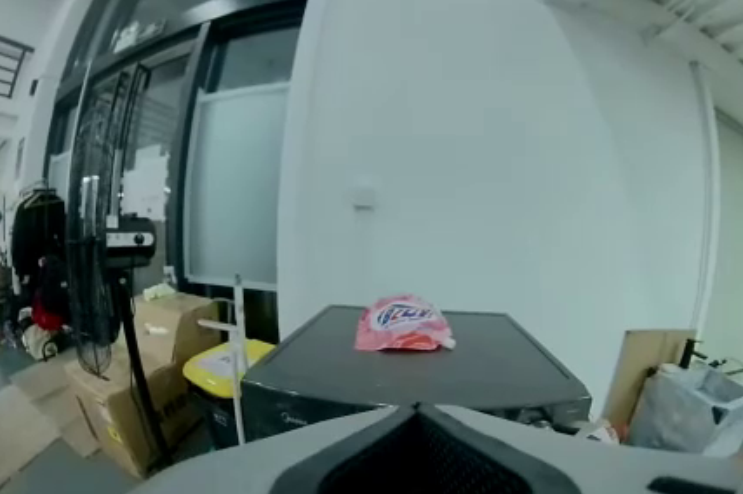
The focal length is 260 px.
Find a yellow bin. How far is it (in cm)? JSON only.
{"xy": [223, 367], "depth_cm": 87.6}
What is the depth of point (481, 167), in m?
1.004
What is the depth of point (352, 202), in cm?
103.7
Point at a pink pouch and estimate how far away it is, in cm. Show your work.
Pixel: (401, 326)
Edges: (359, 322), (446, 322)
Apparent size = 446 - 359 = 87 px
Actual size ≈ 20.8 cm
Depth = focal length * actual size / apparent size = 260 * 20.8 / 87 = 62.2 cm
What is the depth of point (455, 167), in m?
1.007
